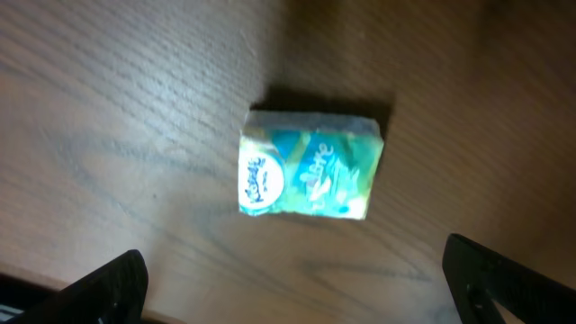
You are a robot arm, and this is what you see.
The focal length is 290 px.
### Looking at the small Kleenex tissue pack, how wide is it?
About 0.068 m across.

